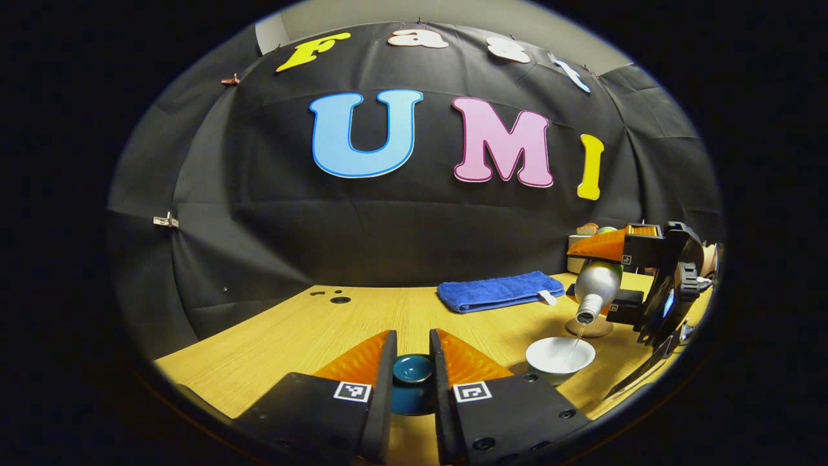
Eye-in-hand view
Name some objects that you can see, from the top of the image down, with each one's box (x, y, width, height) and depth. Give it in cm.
blue letter U: [310, 89, 113, 89]; 50.3 cm
pink letter M: [452, 97, 101, 91]; 51.8 cm
blue towel: [437, 271, 128, 42]; 46.6 cm

